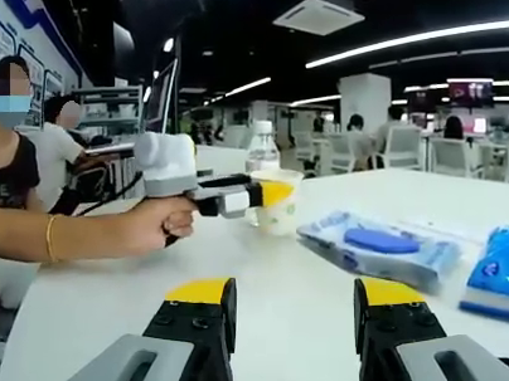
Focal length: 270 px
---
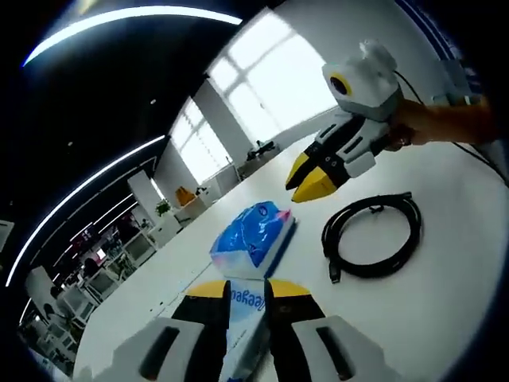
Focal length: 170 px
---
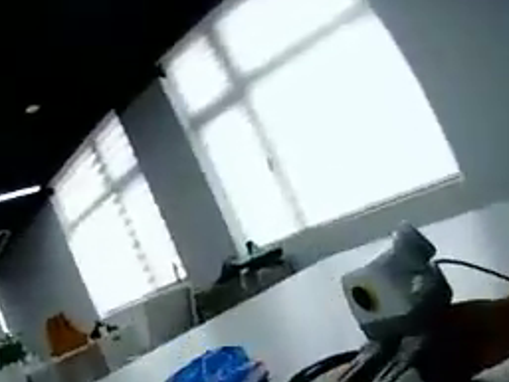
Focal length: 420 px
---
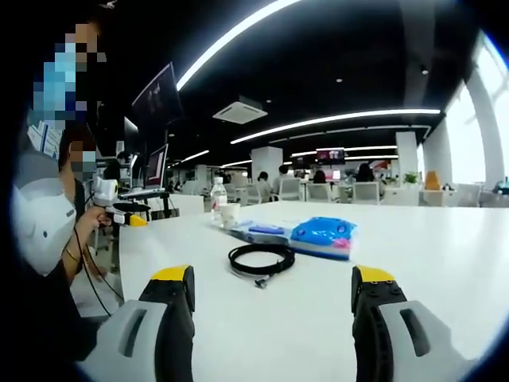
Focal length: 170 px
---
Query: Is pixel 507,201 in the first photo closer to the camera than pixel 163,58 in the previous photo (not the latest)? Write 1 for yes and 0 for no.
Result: 1
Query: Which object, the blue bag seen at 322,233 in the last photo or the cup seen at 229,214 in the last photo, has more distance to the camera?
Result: the cup
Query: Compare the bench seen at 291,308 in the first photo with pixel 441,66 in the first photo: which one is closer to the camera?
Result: the bench seen at 291,308 in the first photo
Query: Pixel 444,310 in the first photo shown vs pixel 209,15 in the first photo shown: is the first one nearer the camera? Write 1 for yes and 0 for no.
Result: 1
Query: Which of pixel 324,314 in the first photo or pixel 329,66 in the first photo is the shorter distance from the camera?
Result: pixel 324,314 in the first photo
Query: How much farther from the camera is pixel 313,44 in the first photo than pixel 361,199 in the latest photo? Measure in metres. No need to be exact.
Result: 1.8 m
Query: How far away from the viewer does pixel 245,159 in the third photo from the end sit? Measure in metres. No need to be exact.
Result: 3.0 m
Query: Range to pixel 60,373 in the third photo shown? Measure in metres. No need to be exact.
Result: 2.9 m
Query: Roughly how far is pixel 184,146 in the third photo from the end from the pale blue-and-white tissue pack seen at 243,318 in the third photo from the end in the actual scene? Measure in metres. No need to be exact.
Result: 4.4 m
